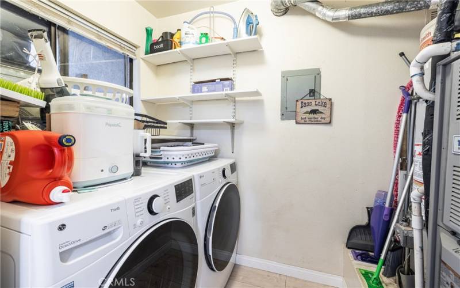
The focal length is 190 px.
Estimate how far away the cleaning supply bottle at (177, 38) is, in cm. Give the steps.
Opposite edges: (177, 29), (176, 48)
True span: about 19.0 cm
Span in the image = sqrt((177 - 176)^2 + (48 - 29)^2) = 19 px
Depth = focal length * true span / span in the image = 190 * 19.0 / 19 = 190.0 cm
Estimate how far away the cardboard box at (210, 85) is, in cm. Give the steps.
Opposite edges: (191, 87), (233, 84)
True span: about 38.1 cm
Span in the image = sqrt((233 - 191)^2 + (87 - 84)^2) = 42 px
Depth = focal length * true span / span in the image = 190 * 38.1 / 42 = 172.4 cm
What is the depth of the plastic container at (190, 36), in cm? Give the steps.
Opposite edges: (187, 22), (187, 47)
True span: about 22.6 cm
Span in the image = 47 - 22 = 25 px
Depth = focal length * true span / span in the image = 190 * 22.6 / 25 = 171.8 cm
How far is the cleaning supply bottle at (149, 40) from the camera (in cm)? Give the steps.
Opposite edges: (148, 26), (148, 54)
True span: about 28.1 cm
Span in the image = 54 - 26 = 28 px
Depth = focal length * true span / span in the image = 190 * 28.1 / 28 = 190.7 cm
